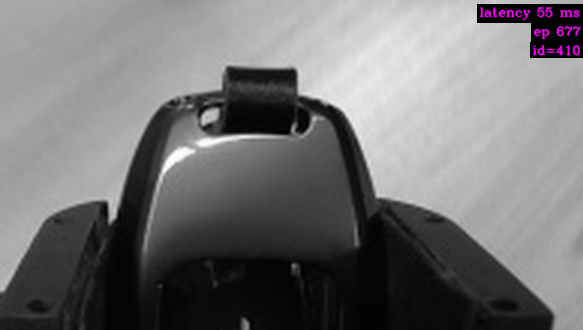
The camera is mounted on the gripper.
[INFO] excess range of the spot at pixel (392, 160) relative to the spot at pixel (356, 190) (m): 0.16
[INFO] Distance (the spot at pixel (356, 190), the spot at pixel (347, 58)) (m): 0.18
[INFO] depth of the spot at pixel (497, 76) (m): 0.27
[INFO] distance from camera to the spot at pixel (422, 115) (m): 0.26
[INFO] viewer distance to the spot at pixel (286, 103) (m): 0.10
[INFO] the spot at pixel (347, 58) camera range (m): 0.27
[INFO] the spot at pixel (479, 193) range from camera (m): 0.26
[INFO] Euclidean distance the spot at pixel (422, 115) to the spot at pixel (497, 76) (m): 0.03
